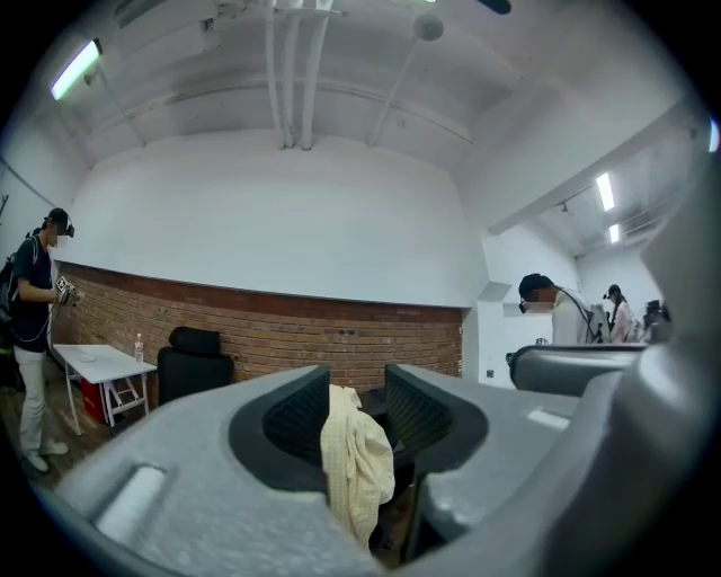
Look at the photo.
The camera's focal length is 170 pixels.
### Under 9.9 ft from the camera, the surface at (359, 233)? (yes/no)
Yes.

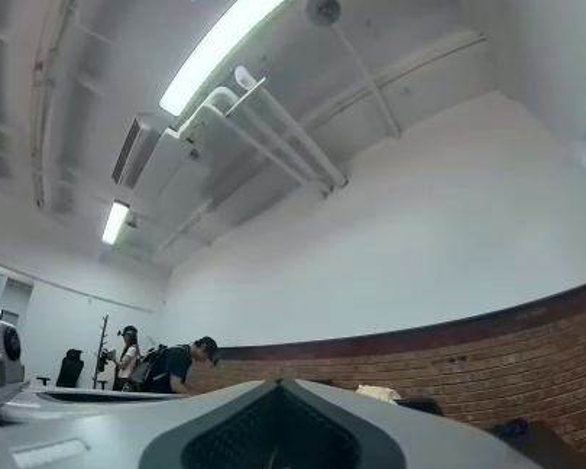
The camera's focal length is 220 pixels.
### Under 2.8 ft from the camera, the surface at (411, 159)? (yes/no)
No.

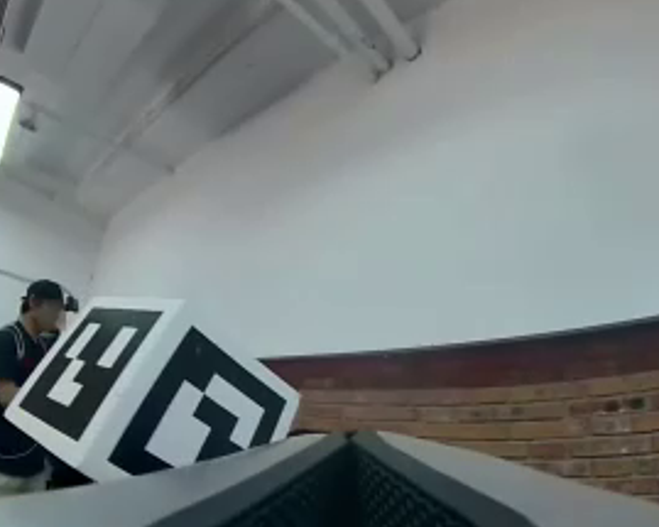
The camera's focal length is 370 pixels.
### Under 3 ft from the camera, the surface at (302, 128)? (yes/no)
No.

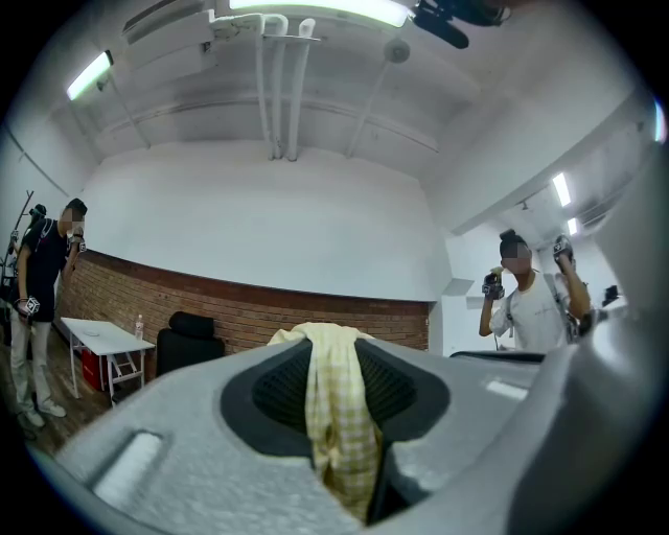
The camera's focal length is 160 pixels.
### Under 2 ft from the camera, the surface at (207, 196)? (yes/no)
No.

